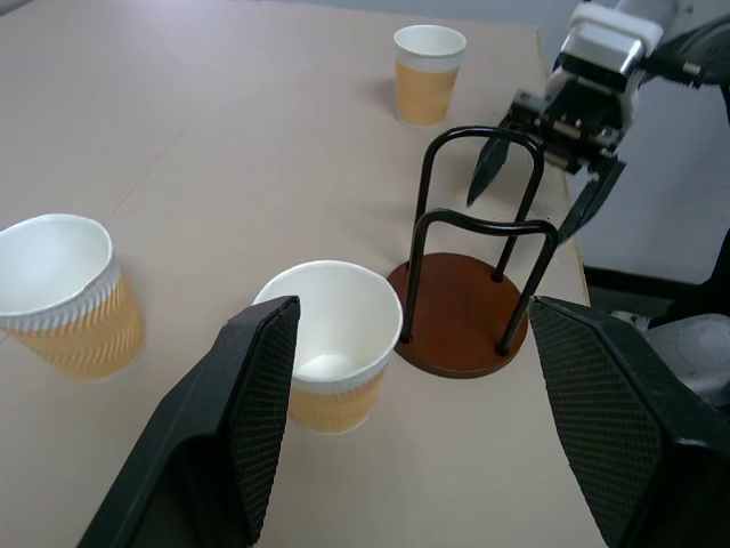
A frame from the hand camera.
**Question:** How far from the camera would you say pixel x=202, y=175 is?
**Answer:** 0.408m

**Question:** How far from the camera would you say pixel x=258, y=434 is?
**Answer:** 0.073m

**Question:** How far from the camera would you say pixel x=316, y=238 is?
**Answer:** 0.360m

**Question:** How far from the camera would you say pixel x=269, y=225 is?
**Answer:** 0.368m

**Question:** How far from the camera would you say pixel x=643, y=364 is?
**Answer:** 0.069m

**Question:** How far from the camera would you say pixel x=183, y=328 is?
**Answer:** 0.305m

